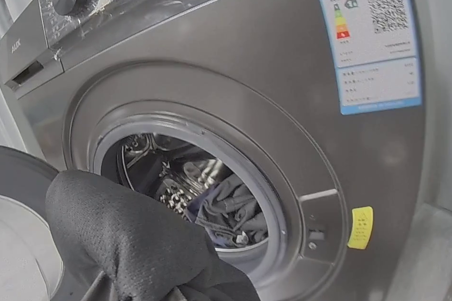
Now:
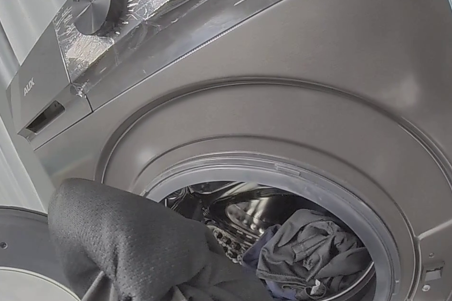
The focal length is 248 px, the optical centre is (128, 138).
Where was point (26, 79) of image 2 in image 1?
[14, 40]
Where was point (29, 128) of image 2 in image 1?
[14, 80]
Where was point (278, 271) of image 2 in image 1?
[214, 221]
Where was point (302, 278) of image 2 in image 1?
[232, 229]
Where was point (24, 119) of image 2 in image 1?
[10, 72]
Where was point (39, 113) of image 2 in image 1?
[23, 69]
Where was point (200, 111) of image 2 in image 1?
[139, 80]
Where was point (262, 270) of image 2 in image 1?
[201, 218]
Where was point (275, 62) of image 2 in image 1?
[187, 51]
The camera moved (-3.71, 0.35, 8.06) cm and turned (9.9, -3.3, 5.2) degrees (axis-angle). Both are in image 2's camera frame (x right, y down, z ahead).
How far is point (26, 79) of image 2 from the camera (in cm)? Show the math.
In image 1: (14, 40)
Lens distortion: too large to triangulate
Estimated depth: about 34.8 cm
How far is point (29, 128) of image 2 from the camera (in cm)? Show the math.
In image 1: (14, 80)
Lens distortion: too large to triangulate
Estimated depth: about 39.1 cm
